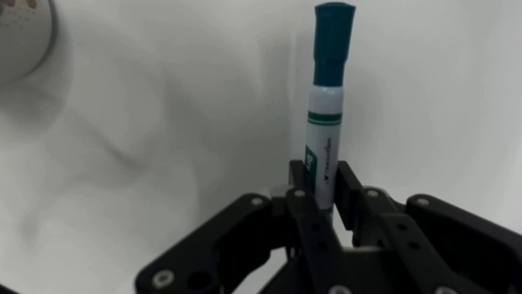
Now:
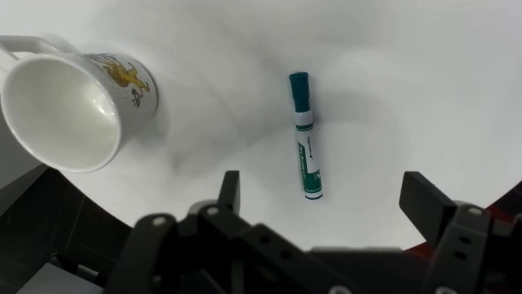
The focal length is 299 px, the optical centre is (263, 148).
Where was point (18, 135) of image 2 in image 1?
out of view
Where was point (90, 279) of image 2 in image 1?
out of view
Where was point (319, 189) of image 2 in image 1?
hidden
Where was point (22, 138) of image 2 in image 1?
out of view
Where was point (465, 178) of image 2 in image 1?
hidden
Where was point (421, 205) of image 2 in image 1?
on the gripper
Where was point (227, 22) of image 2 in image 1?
out of view
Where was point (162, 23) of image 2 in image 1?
out of view
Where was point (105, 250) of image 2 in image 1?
out of view
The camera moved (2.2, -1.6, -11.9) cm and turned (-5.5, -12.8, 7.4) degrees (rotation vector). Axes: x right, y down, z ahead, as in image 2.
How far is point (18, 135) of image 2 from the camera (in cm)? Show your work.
Same point in image 1: out of view, so can't triangulate
Depth by eye ≈ 22.7 cm
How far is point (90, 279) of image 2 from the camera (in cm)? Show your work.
Same point in image 1: out of view, so can't triangulate
Depth by eye ≈ 142.5 cm
